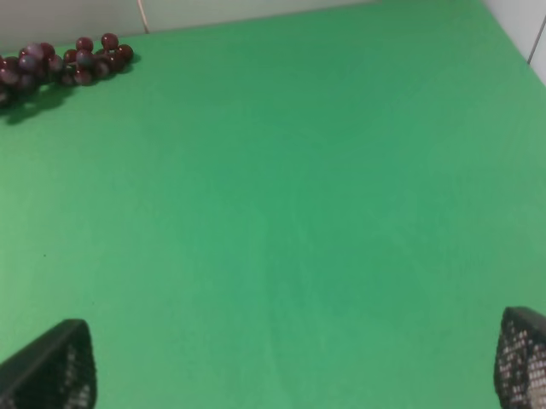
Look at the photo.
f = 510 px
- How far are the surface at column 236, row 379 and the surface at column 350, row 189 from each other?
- roughly 7.4 inches
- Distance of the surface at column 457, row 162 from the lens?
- roughly 17.9 inches
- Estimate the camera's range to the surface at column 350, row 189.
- roughly 17.5 inches
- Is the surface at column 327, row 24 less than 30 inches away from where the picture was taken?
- yes
